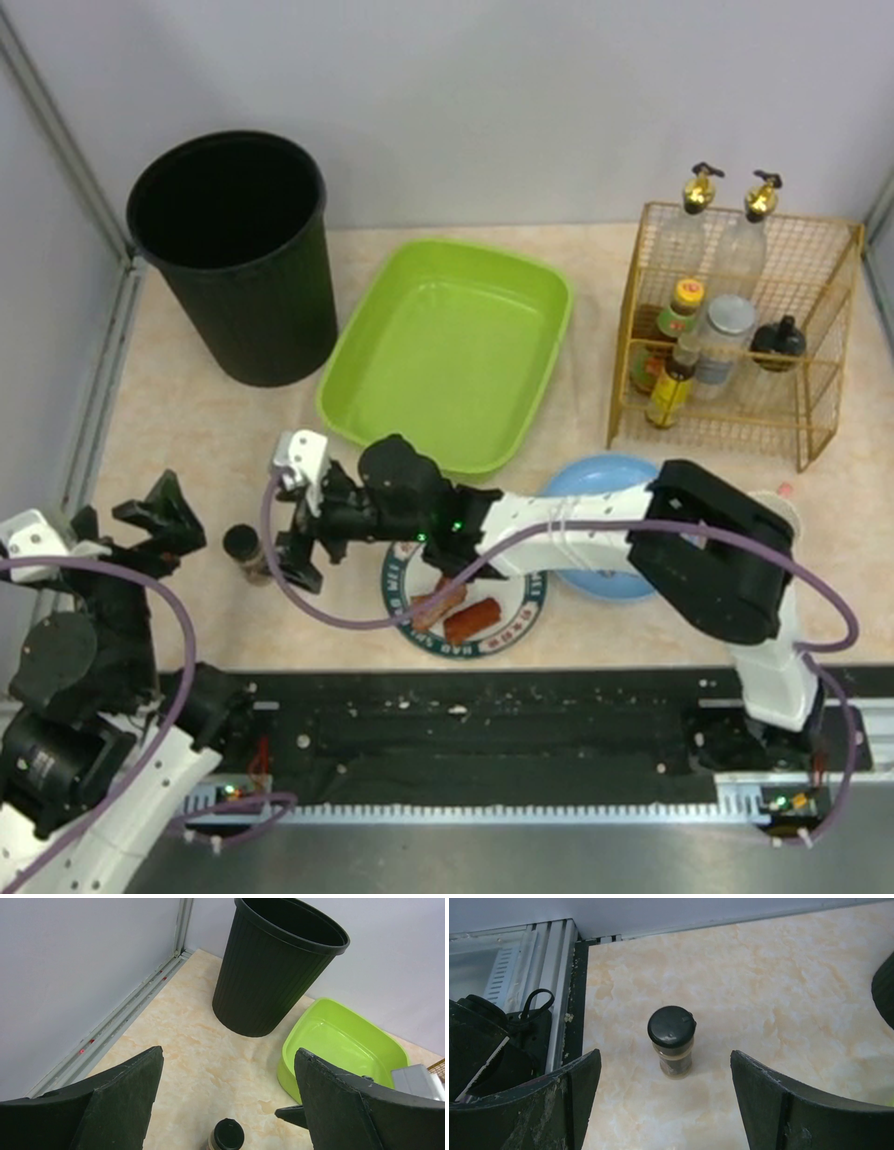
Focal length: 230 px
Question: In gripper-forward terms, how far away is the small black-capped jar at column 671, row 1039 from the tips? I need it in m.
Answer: 0.030

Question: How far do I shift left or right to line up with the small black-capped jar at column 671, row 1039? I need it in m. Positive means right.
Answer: +0.004

